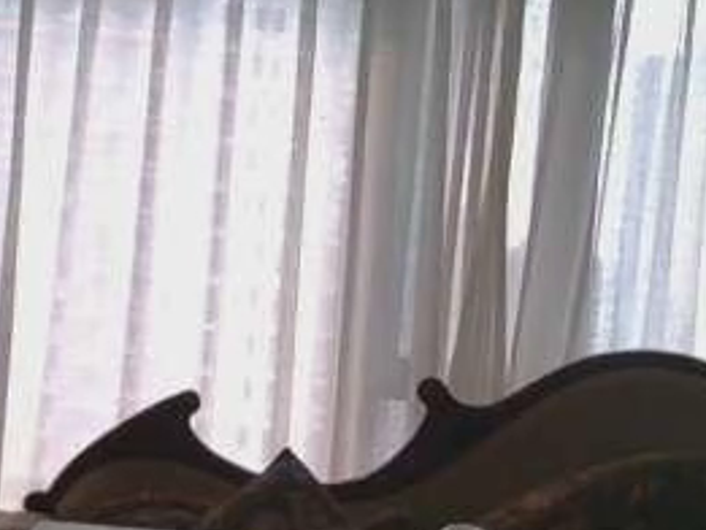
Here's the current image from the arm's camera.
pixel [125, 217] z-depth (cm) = 293.0
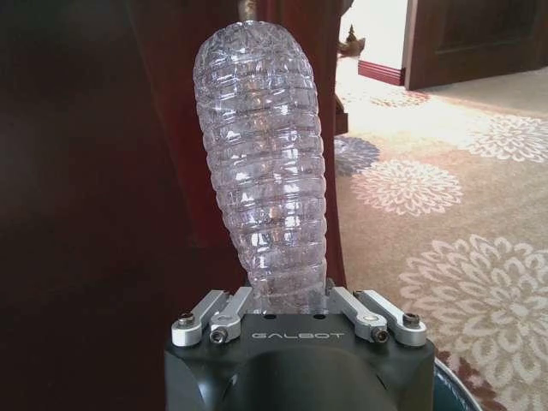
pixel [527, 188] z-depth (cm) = 95.2
